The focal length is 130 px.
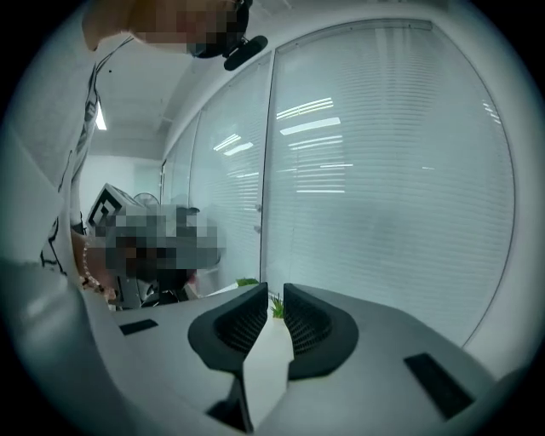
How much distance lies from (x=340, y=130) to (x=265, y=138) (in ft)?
1.273

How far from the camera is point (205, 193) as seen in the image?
1.077 meters

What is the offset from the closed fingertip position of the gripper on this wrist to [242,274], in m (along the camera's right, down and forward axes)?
(-0.195, 0.308, 0.706)

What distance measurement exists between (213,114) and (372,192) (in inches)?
59.55

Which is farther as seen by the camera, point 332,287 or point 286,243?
point 286,243

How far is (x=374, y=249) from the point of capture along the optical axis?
1.217 feet

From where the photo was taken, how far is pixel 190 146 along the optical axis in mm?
1375

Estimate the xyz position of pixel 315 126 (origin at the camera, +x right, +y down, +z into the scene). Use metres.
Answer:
(0.186, -0.408, 0.469)

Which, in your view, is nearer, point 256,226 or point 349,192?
point 349,192

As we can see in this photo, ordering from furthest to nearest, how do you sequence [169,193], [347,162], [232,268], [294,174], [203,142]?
1. [169,193]
2. [203,142]
3. [232,268]
4. [294,174]
5. [347,162]

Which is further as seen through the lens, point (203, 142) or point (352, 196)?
point (203, 142)

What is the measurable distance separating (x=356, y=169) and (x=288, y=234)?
38.7 cm

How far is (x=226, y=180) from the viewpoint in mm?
861

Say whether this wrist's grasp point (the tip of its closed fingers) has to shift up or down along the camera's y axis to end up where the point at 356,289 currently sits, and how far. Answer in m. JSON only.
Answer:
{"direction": "down", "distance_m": 0.210}

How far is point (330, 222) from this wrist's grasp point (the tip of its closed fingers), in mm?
428

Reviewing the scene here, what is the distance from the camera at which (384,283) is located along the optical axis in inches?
13.48

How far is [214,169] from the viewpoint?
0.968m

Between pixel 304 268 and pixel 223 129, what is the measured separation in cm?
115.2

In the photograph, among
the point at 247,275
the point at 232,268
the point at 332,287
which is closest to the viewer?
the point at 332,287

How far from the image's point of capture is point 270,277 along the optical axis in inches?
26.20

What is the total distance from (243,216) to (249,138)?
0.486 metres

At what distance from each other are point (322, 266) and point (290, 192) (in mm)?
341

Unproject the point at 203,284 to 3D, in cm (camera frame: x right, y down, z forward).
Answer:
(-80.2, 75.1, 131.2)

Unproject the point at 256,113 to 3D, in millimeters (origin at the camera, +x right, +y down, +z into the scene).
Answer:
(-99, -670, 666)

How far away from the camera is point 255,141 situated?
0.673 metres

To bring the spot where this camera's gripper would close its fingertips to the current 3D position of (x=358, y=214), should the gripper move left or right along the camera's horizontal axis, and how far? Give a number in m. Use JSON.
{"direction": "right", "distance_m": 0.307}

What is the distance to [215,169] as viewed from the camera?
37.56 inches
